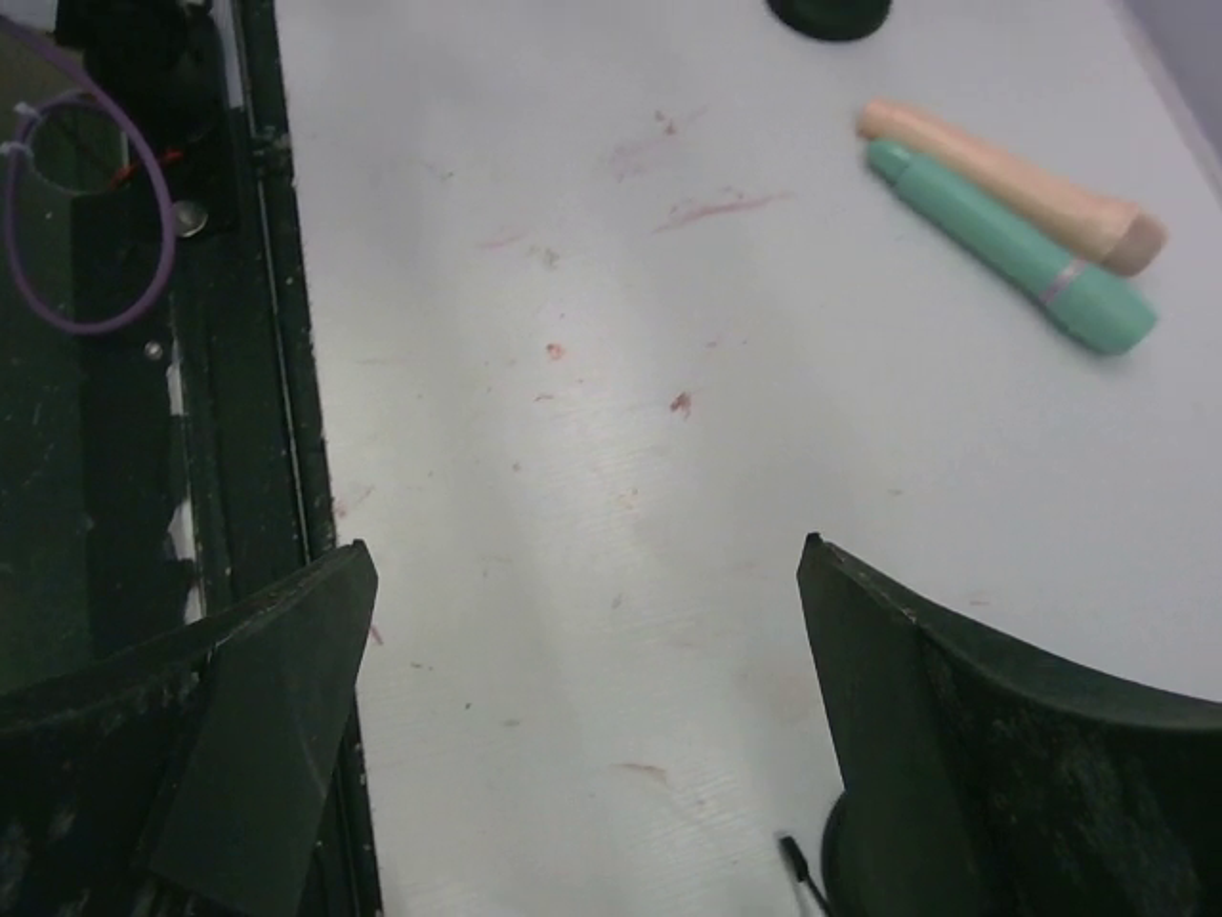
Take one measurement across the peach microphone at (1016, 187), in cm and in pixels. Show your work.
Actual span ≈ 23.3 cm
Edges: (860, 114), (1157, 253)
Apparent span = √((1157 - 860)² + (253 - 114)²) = 328 px
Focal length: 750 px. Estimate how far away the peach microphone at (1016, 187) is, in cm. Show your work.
Distance from the camera = focal length · actual span / apparent span = 750 · 23.3 / 328 = 53.3 cm
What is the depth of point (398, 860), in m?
0.409
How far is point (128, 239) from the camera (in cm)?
51.7
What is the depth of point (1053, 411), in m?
0.520
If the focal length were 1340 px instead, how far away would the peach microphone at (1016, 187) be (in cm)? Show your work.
Distance from the camera = focal length · actual span / apparent span = 1340 · 23.3 / 328 = 95.2 cm
